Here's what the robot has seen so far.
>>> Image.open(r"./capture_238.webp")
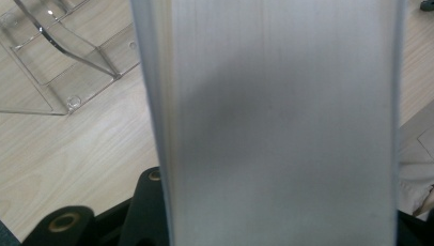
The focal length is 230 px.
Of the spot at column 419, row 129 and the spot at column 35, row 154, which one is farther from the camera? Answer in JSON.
{"answer": "spot at column 419, row 129"}

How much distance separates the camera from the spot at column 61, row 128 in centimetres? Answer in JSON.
{"answer_cm": 29.3}

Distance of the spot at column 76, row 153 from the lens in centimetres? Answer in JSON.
{"answer_cm": 29.5}

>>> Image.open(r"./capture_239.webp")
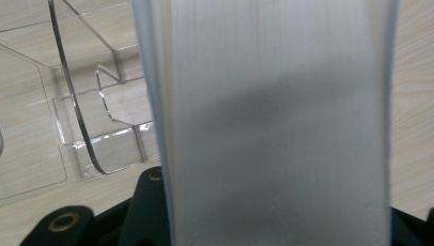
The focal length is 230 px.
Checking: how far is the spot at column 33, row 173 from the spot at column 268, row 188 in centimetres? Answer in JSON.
{"answer_cm": 31.4}

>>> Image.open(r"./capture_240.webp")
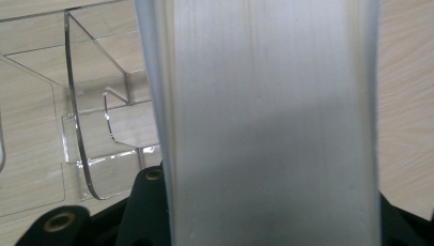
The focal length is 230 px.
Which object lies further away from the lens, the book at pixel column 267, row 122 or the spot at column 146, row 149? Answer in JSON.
{"answer": "spot at column 146, row 149"}

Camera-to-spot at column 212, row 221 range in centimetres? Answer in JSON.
{"answer_cm": 6.0}

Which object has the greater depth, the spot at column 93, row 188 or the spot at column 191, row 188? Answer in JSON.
{"answer": "spot at column 93, row 188"}

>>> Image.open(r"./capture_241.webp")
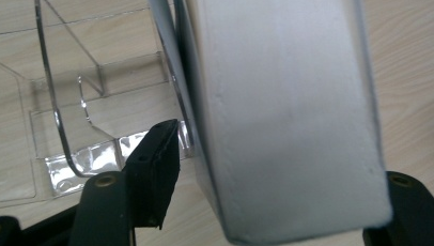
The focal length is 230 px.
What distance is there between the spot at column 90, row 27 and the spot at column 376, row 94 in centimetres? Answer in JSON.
{"answer_cm": 40.0}

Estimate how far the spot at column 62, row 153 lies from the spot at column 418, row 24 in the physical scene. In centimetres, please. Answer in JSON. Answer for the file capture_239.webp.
{"answer_cm": 49.4}

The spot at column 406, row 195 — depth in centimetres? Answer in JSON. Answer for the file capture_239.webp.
{"answer_cm": 30.1}

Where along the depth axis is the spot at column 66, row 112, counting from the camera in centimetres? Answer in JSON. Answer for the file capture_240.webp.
{"answer_cm": 28.1}

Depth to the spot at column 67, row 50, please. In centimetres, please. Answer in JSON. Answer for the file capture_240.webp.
{"answer_cm": 16.6}

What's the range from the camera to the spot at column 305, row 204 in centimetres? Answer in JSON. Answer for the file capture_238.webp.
{"answer_cm": 6.2}

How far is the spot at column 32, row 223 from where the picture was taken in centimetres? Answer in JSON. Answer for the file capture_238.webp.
{"answer_cm": 29.5}

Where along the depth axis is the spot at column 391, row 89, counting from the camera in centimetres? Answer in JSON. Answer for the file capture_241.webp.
{"answer_cm": 33.7}

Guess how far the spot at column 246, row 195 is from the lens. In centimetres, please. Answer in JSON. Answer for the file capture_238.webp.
{"answer_cm": 6.2}

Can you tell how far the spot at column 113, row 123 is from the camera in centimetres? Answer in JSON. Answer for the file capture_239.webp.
{"answer_cm": 28.0}

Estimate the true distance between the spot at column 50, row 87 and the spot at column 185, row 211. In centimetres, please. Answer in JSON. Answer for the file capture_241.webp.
{"answer_cm": 18.1}

